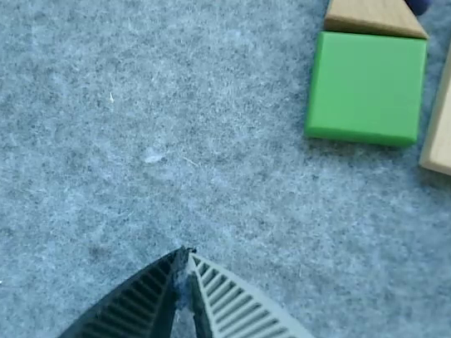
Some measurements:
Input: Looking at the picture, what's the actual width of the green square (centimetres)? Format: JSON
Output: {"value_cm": 3.4}
